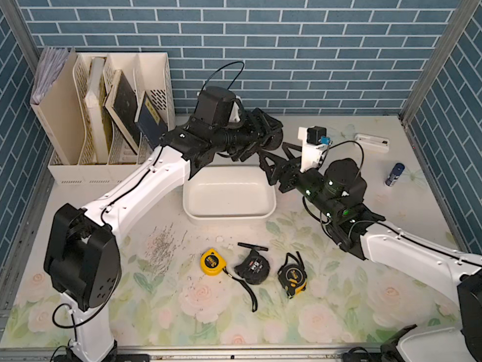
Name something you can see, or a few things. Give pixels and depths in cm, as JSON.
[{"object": "black worn-page book", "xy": [120, 105], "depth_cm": 100.4}]
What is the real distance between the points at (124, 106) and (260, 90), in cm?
44.9
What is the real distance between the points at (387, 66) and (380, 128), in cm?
21.5
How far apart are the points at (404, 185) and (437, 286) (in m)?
0.61
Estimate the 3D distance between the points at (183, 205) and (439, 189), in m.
0.79
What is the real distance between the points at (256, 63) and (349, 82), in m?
0.32
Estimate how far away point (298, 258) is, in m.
0.92
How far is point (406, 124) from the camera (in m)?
1.28
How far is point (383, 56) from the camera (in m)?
1.10
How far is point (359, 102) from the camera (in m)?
1.24
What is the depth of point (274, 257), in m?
0.92
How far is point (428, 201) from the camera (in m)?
1.04
